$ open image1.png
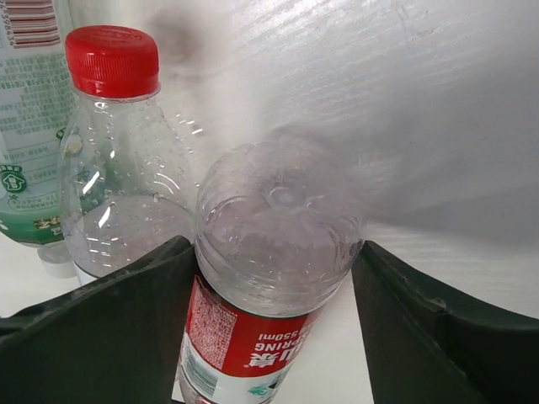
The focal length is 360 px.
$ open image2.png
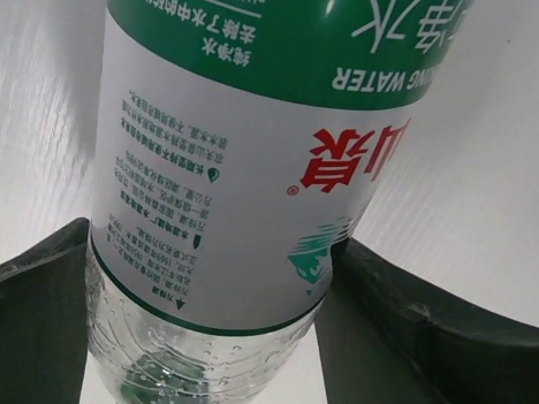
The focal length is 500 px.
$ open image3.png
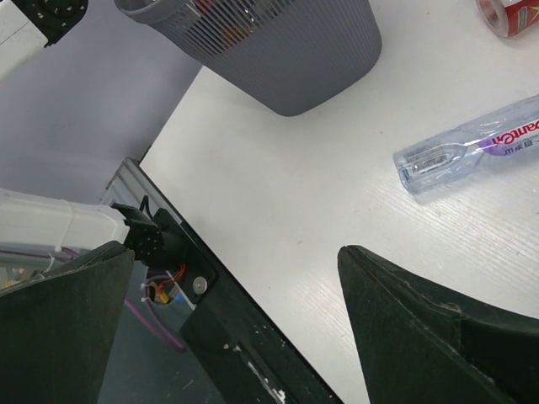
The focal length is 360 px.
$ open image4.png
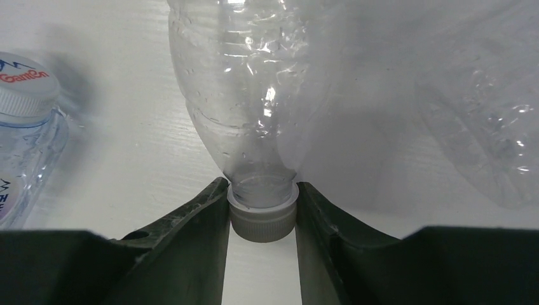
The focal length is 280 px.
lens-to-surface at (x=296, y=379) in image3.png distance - 48.6 centimeters
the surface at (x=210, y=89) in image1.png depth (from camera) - 16.5 centimeters
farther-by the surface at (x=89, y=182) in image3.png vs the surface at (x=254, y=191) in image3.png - 19.0 centimeters
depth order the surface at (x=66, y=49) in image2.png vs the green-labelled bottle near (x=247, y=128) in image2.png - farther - The surface at (x=66, y=49) in image2.png
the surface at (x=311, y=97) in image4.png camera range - 13.4 centimeters
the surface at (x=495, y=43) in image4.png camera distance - 11.6 centimeters
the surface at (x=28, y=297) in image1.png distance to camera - 43.1 centimeters
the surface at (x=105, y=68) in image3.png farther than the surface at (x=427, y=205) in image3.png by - 20.5 centimeters
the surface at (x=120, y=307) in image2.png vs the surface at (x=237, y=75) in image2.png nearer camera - The surface at (x=237, y=75) in image2.png
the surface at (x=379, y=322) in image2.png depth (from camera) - 9.0 centimeters
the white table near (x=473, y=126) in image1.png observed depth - 12.3 centimeters
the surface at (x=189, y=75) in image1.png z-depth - 16.6 centimeters
